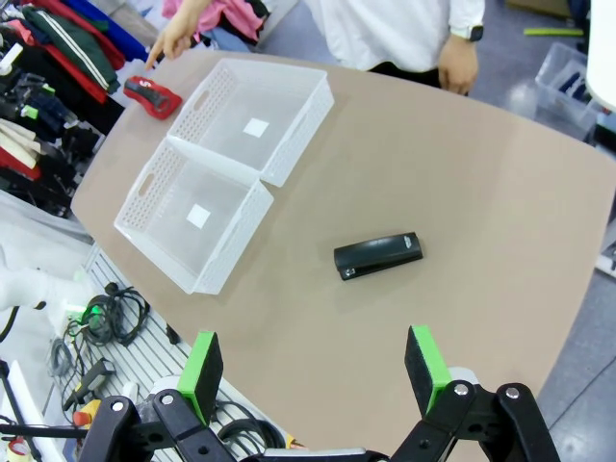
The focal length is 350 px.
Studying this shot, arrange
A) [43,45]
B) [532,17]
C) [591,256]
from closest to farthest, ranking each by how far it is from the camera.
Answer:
[591,256] < [43,45] < [532,17]

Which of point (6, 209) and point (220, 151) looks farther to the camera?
point (6, 209)

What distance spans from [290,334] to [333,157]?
0.966ft

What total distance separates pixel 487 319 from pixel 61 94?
6.663 ft

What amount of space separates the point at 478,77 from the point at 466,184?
1.43 m

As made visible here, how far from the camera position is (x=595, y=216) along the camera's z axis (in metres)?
0.38

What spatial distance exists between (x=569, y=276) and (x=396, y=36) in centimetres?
54.6

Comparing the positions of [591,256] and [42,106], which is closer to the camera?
[591,256]

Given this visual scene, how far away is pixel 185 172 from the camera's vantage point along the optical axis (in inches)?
27.79

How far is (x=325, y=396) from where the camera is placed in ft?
1.49

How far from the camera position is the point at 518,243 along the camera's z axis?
1.368 ft

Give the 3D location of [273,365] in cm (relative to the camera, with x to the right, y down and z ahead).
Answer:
(-5.2, 18.9, 49.8)

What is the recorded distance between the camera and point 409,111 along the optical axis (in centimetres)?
54.6

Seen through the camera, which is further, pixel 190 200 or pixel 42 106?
pixel 42 106

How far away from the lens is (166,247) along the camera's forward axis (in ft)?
2.17

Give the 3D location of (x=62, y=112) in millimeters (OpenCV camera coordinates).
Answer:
(-1281, -656, 1416)

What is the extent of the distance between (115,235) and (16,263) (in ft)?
4.62

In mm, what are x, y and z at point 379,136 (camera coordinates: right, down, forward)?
(118, -168, 554)

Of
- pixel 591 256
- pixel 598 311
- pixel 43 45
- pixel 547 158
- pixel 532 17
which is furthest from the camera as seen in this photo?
pixel 532 17

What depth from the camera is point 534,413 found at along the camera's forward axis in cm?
7.6

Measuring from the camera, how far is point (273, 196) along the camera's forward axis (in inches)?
23.46

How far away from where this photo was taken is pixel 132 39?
1581 mm

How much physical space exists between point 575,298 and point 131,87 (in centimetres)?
102.5
